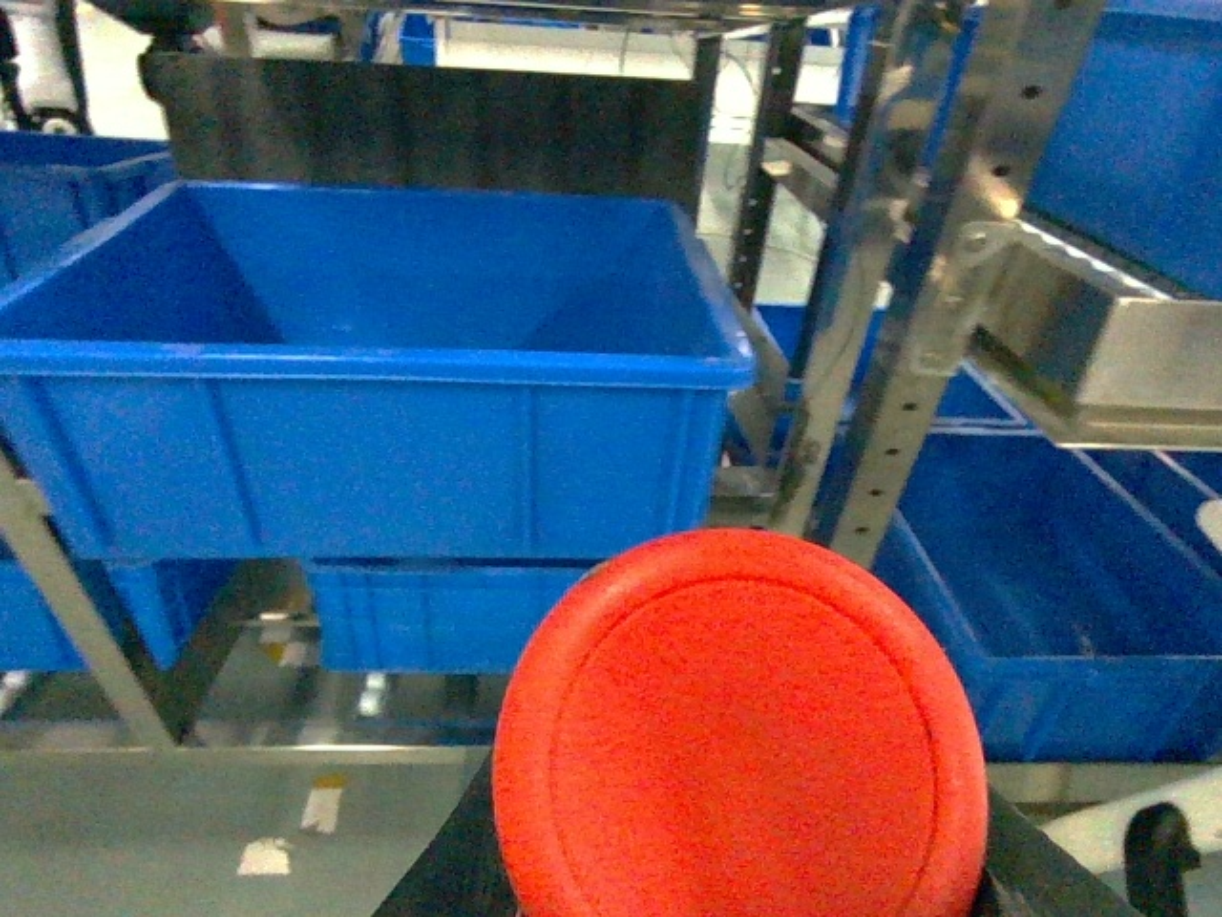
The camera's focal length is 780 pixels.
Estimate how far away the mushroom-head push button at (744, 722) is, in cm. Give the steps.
Physical span ≈ 4.1 cm
Edges: (499, 722), (974, 722)
Span in the image = 974 - 499 = 475 px
Depth = focal length · physical span / span in the image = 780 · 4.1 / 475 = 6.7 cm
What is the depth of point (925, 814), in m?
0.06
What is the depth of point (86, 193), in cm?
86.0
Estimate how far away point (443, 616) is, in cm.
87.0
